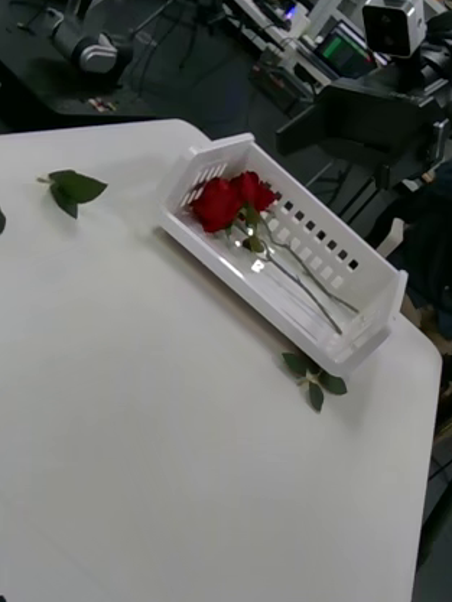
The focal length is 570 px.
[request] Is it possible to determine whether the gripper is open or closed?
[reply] No, its state is not clear.
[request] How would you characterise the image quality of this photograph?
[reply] The image is somewhat soft and low in resolution, although the main objects remain recognisable.
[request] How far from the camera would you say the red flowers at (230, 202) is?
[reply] roughly 85.0 centimeters
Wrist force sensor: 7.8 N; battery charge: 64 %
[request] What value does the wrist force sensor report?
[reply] 7.8 N
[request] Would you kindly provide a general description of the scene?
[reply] A white table with rounded corners holds a white plastic basket containing red roses on long stems. Green leaves lie on the table outside the basket. Dark equipment, cables and a lit screen are visible in the background.
